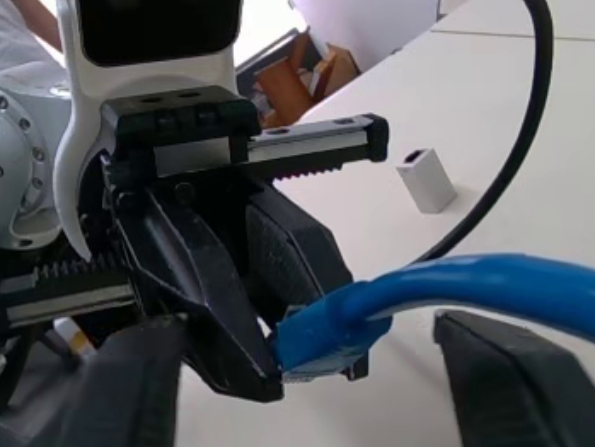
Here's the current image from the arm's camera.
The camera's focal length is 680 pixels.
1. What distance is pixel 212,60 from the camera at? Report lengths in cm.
Approximately 18.0 cm.
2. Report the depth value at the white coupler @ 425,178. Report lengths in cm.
About 40.5 cm.
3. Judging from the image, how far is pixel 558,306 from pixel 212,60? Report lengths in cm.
roughly 13.4 cm
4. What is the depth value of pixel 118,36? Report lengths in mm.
That's 164 mm.
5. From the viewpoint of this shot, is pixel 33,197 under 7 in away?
No.
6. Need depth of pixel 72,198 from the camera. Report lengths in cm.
It's 19.3 cm away.
